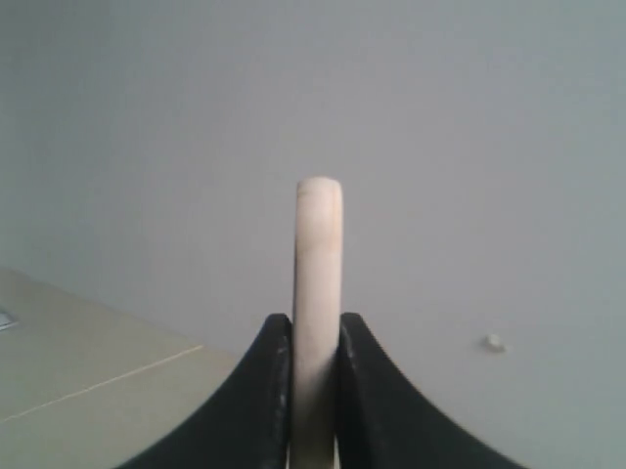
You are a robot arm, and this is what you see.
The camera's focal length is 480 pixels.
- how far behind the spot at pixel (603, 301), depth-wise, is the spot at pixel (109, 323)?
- Roughly 24.4 inches.
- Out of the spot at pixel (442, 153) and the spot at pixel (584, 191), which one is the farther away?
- The spot at pixel (442, 153).
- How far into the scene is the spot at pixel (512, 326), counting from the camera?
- Roughly 18.2 inches.
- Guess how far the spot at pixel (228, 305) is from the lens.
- Roughly 31.4 inches.
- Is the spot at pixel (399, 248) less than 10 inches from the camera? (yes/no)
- No.
